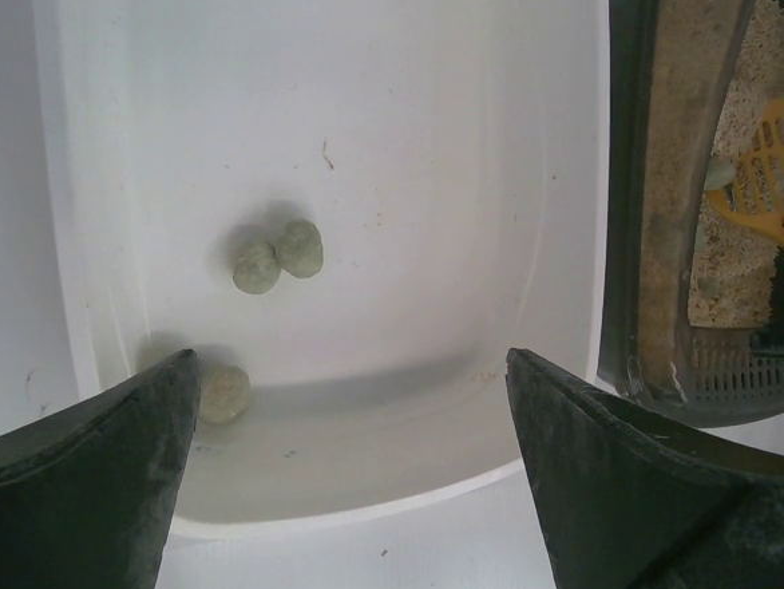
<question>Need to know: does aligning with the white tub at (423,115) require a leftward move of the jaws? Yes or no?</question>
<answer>No.</answer>
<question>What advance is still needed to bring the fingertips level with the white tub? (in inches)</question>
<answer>About 8.7 inches.</answer>
